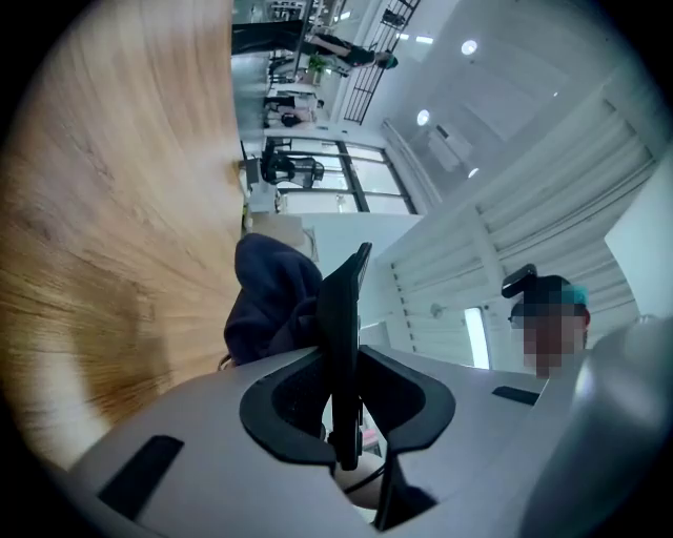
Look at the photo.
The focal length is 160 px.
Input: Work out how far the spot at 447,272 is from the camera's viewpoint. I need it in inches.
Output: 77.4 in
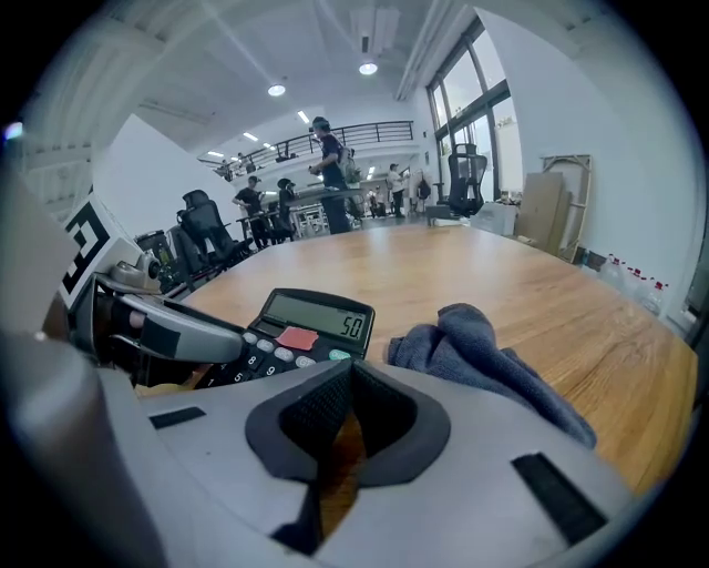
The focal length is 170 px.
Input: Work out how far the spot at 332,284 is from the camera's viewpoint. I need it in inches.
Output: 11.7 in
